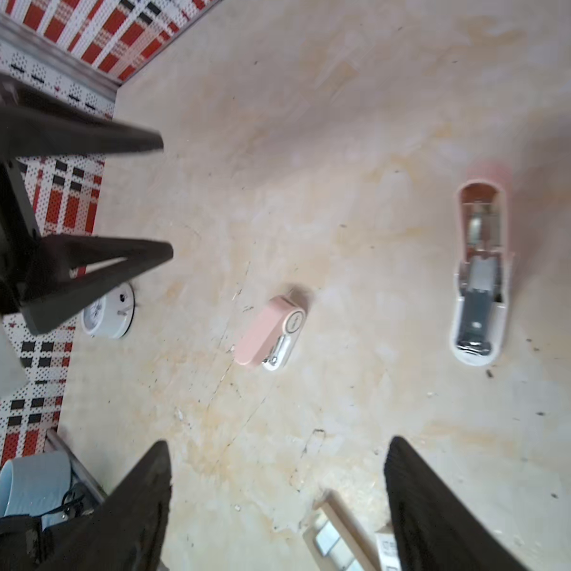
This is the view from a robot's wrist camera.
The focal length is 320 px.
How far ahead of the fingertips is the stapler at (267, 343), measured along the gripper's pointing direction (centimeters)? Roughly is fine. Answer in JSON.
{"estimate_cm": 16}
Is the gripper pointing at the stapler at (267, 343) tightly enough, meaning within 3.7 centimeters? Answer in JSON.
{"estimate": false}
